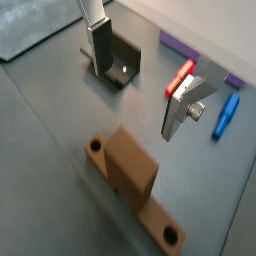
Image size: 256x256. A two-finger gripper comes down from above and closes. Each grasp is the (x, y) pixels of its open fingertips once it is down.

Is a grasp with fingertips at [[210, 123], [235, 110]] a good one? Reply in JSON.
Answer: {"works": false, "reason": "finger_hits_object"}

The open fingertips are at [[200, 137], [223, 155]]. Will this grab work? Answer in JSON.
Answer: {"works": false, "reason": "misses"}

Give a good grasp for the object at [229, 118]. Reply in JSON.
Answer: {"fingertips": [[213, 111], [235, 126]]}

